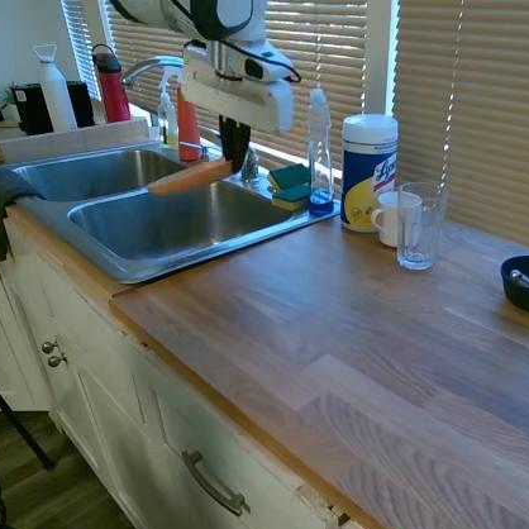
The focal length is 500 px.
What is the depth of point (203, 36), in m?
0.624
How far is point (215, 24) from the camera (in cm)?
60.9
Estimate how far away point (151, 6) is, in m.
0.613
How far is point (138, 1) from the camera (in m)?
0.617
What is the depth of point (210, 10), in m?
0.593
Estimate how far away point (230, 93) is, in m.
0.761
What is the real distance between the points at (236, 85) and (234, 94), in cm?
1.3
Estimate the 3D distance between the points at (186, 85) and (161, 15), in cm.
18.2
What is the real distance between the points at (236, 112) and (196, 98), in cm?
8.0
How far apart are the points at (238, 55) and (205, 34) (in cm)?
8.3
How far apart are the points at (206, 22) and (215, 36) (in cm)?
2.7
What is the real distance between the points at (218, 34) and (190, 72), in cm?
17.5
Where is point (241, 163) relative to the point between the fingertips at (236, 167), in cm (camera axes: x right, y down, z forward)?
1.1, -0.4, -1.1
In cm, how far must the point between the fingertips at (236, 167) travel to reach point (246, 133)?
7.1
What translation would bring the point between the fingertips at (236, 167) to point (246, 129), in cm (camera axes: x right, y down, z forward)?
2.7, -4.5, -5.8
